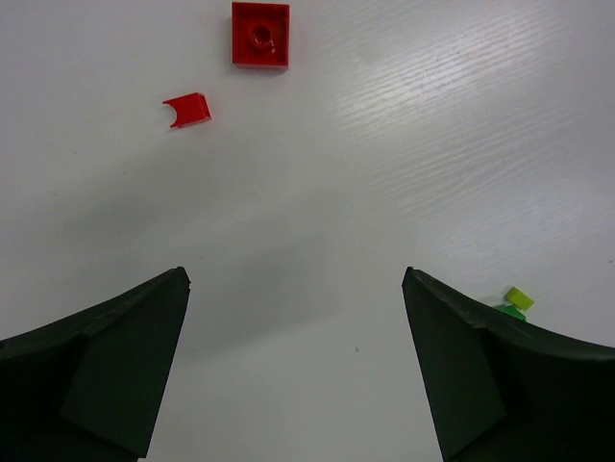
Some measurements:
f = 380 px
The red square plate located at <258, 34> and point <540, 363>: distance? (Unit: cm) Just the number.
21.3

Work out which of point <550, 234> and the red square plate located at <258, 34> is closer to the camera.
red square plate located at <258, 34>

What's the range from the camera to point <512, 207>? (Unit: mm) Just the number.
260

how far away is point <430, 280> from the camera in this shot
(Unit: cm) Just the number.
12.9

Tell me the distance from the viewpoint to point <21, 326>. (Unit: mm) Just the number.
272

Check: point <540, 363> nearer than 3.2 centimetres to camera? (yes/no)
No

